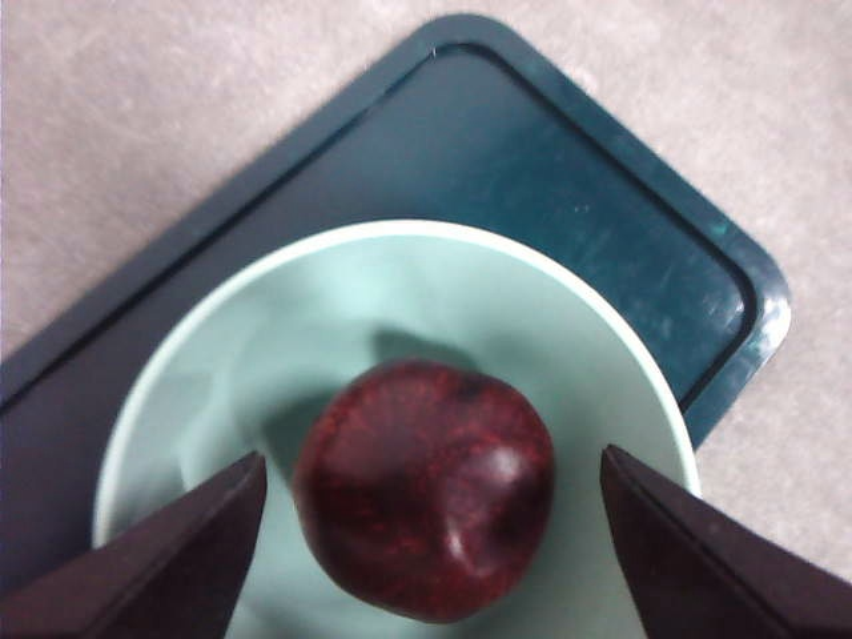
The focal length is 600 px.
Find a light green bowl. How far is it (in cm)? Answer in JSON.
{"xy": [398, 265], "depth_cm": 15.7}
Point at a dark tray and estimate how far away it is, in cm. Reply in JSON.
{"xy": [533, 148], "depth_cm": 21.2}
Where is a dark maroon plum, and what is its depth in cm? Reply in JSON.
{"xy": [426, 493], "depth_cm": 12.1}
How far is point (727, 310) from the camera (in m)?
0.202
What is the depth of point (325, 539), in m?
0.130
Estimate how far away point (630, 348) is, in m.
0.136
